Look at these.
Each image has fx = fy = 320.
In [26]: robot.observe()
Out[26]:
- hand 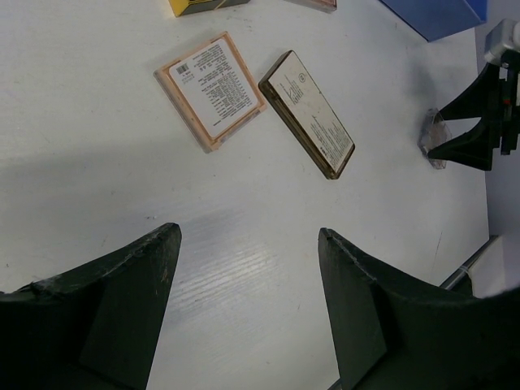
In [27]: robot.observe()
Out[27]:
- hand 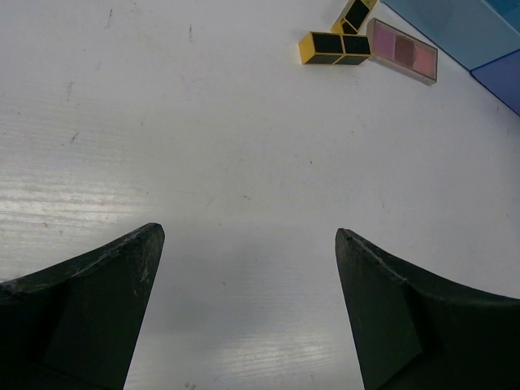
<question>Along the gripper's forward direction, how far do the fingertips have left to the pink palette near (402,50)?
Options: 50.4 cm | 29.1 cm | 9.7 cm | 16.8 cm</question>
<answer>29.1 cm</answer>
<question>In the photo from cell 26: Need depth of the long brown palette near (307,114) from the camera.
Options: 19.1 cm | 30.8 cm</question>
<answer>30.8 cm</answer>
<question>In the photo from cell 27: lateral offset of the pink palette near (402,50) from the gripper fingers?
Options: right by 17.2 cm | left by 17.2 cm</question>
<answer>right by 17.2 cm</answer>
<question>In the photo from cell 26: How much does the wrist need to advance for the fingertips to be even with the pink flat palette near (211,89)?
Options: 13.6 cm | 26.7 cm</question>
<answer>13.6 cm</answer>
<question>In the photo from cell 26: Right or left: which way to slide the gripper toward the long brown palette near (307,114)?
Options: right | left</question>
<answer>right</answer>
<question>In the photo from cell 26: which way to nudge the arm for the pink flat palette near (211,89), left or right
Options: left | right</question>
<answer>left</answer>
